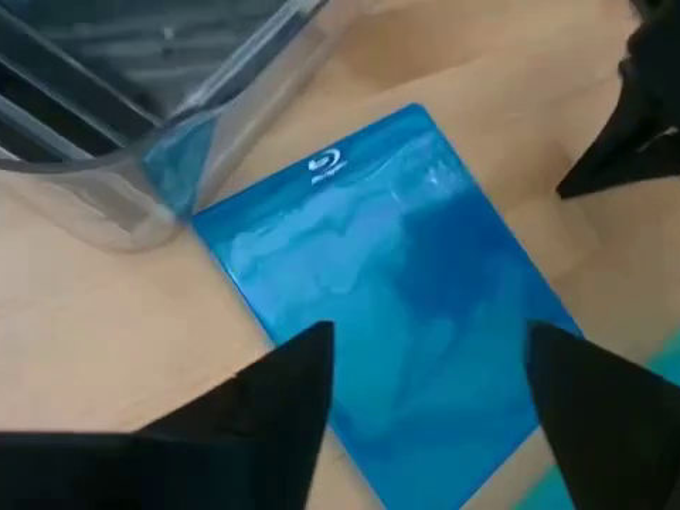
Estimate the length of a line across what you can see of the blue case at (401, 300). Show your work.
Actual span ≈ 18.8 cm
Edges: (304, 158), (508, 456)
Span in the image = √((508 − 304)² + (456 − 158)²) = 361 px
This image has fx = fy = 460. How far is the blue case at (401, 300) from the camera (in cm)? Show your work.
Distance from the camera = focal length × actual span ÷ span in the image = 460 × 18.8 ÷ 361 = 24.0 cm
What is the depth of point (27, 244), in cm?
19.1
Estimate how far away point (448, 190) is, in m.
0.268
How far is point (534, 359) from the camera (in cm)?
9.8
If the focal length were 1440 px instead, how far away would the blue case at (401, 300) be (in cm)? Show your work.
Distance from the camera = focal length × actual span ÷ span in the image = 1440 × 18.8 ÷ 361 = 75.0 cm
